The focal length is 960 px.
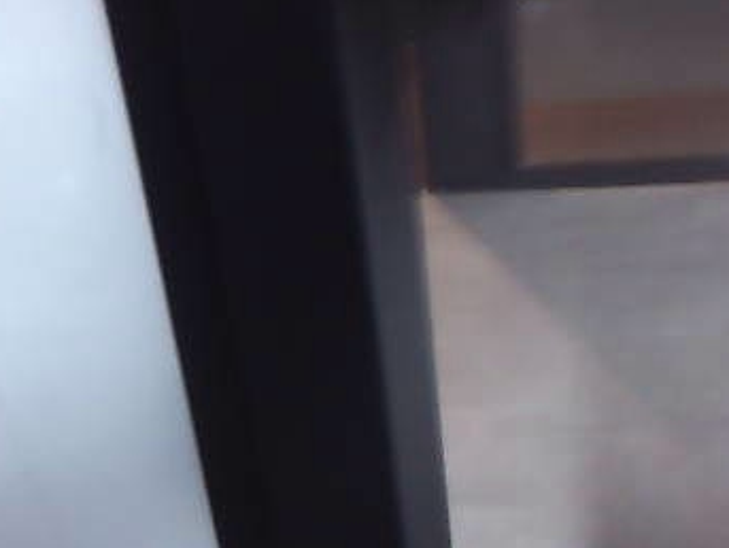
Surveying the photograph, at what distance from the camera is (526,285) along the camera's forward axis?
2.339 m

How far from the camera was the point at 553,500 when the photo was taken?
1.640 metres

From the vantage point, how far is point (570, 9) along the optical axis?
104.33 inches

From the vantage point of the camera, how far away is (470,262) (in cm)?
248.0

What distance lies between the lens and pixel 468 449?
1.784 meters

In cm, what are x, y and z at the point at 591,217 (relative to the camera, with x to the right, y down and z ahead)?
(61.4, -15.2, 264.4)

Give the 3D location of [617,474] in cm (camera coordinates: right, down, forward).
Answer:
(43.3, 34.5, 167.9)

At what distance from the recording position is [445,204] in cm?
286.3

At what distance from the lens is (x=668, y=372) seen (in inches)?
76.60

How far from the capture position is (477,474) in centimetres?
171.9

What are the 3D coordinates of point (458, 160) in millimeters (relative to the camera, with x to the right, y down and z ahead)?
(275, -335, 2859)

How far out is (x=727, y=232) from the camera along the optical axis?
247.5 centimetres
